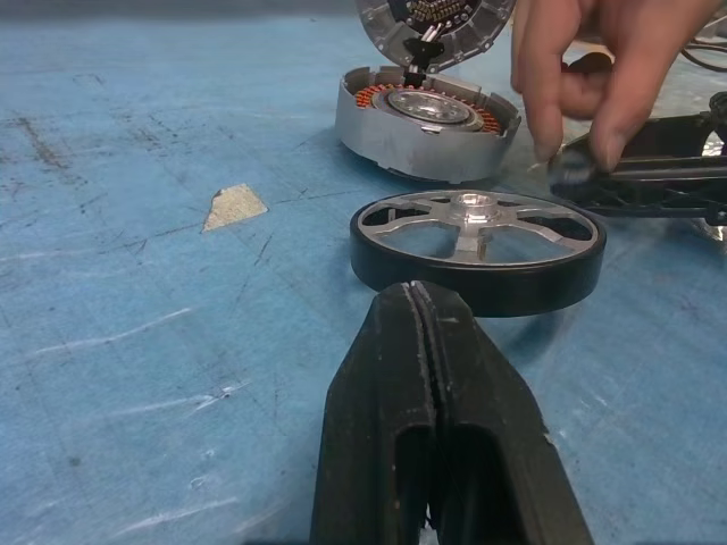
[request] Tell me the distance from the camera to the pale scrap at (234, 206).
Options: 18.8 centimeters | 8.8 centimeters
[reply] 18.8 centimeters
[request] Camera-to-surface at (582, 112) range?
Options: 21.1 centimeters | 12.8 centimeters
[reply] 21.1 centimeters
[request] How far from the camera would you say the surface at (245, 68) is?
Options: 32.3 centimeters | 15.8 centimeters
[reply] 32.3 centimeters
[request] For the surface at (94, 200) and the surface at (35, 245), which is farther from the camera?
Options: the surface at (94, 200) | the surface at (35, 245)
[reply] the surface at (94, 200)
[request] What is the direct line distance between the pale scrap at (234, 206) and the surface at (94, 200)?
Options: 20.2 centimeters | 10.4 centimeters | 5.4 centimeters
[reply] 5.4 centimeters
